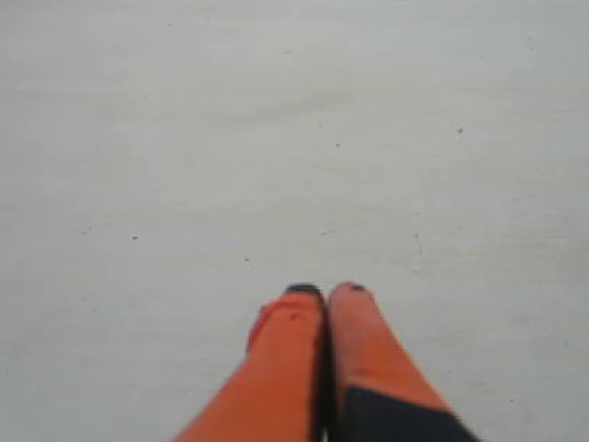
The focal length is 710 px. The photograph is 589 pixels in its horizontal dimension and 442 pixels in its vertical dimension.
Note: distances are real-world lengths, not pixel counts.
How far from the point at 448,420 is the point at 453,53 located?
51.4cm

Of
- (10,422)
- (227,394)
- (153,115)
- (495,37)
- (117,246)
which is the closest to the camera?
(227,394)

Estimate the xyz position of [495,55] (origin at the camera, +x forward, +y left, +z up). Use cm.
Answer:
(55.6, -16.0, 13.1)

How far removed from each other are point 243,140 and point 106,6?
0.256m

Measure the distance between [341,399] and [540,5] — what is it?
0.618 meters

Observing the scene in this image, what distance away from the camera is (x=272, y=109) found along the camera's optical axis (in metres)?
0.496

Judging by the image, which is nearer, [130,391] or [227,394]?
[227,394]

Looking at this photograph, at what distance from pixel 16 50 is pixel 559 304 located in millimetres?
449

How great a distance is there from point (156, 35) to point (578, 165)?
0.349 m

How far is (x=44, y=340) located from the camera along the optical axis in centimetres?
34.4

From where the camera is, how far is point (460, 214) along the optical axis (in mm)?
406

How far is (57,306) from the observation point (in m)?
0.360

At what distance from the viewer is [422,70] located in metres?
0.538

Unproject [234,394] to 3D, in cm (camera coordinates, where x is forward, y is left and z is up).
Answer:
(8.4, 0.7, -2.0)

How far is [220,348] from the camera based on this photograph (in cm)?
33.8

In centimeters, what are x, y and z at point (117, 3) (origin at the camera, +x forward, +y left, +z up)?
(64.1, 16.1, 19.7)

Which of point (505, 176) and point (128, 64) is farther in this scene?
point (128, 64)

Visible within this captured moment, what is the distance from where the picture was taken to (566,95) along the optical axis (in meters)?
0.507

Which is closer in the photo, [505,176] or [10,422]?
[10,422]

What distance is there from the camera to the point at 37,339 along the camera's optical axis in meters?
0.345

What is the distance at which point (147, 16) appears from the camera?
618 millimetres

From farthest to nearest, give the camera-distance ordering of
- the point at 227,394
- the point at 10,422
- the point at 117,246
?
the point at 117,246, the point at 10,422, the point at 227,394

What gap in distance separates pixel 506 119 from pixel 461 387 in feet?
0.746
